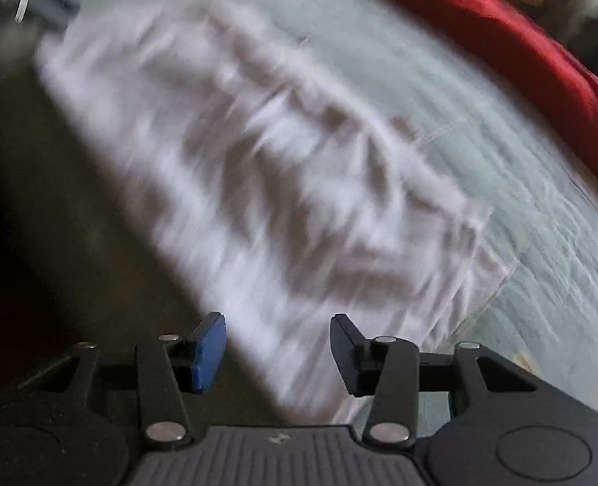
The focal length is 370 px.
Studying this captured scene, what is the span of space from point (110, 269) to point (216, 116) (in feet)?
0.487

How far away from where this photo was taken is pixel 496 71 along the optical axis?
63.9 cm

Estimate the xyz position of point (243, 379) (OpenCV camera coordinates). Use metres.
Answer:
(-0.031, 0.077, 0.202)

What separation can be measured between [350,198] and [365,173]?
0.035 metres

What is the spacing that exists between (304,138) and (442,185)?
14.1cm

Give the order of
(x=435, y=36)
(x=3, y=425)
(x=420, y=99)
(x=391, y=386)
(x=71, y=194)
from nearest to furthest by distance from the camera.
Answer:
(x=3, y=425) < (x=391, y=386) < (x=71, y=194) < (x=420, y=99) < (x=435, y=36)

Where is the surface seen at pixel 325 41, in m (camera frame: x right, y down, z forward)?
(0.035, -0.249, 0.421)

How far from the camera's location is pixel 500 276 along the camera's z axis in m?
0.318

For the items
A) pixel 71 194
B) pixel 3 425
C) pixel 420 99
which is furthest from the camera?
pixel 420 99

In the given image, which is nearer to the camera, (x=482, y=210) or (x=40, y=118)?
(x=40, y=118)

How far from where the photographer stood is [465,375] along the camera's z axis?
0.077 metres

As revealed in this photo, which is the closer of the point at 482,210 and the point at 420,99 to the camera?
the point at 482,210

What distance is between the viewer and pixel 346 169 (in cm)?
30.4

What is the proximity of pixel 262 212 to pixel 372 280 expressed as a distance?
0.295ft

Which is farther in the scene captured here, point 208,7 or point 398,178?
point 208,7

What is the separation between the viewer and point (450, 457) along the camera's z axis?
5.0cm

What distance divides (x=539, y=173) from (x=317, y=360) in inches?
18.29

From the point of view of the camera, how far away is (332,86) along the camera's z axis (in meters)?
0.361

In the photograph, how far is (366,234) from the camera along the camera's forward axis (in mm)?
279

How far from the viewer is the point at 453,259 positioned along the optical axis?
0.978 feet

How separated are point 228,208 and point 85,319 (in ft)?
0.395

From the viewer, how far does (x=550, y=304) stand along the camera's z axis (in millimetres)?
331

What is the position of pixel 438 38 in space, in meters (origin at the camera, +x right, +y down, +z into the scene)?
(0.272, -0.387, 0.613)
